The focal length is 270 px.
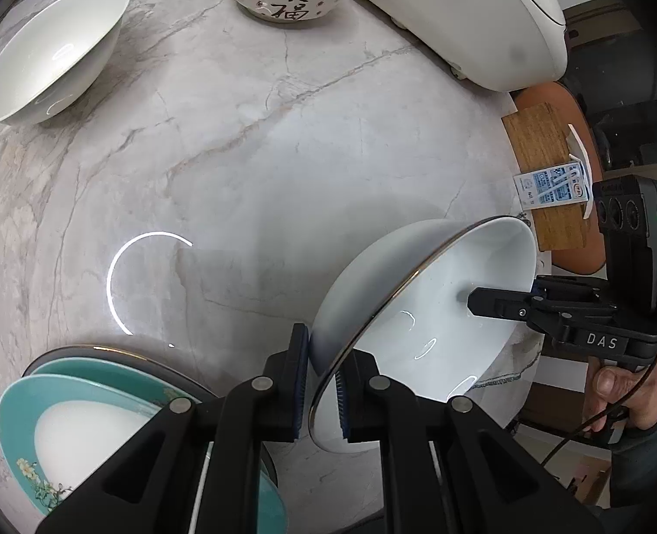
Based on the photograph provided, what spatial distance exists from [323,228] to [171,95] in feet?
0.582

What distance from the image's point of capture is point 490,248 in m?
0.156

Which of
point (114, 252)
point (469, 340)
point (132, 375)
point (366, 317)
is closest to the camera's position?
point (366, 317)

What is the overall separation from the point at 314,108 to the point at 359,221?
0.113 meters

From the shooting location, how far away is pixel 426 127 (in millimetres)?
266

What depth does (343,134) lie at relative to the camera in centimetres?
22.1

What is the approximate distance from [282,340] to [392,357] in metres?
0.084

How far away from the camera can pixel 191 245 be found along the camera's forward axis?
0.172 metres

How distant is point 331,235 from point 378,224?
0.048 meters

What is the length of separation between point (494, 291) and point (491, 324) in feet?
0.126

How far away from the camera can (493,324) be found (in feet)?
0.603

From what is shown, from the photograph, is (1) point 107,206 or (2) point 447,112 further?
(2) point 447,112

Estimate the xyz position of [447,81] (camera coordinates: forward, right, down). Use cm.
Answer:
(29.2, 17.6, -27.2)

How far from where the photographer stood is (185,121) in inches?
6.50

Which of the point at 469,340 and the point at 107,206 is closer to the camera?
the point at 107,206

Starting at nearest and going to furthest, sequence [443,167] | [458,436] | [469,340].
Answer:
1. [458,436]
2. [469,340]
3. [443,167]

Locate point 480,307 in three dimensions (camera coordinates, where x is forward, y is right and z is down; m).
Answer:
(0.169, 0.110, 0.030)

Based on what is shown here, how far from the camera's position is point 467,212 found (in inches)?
11.40

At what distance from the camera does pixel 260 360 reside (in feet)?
0.629

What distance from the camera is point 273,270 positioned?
197 mm

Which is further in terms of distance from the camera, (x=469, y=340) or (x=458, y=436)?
(x=469, y=340)

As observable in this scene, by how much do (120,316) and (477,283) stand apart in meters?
0.264

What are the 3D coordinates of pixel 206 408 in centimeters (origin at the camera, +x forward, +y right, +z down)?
(6.8, -3.8, 4.4)
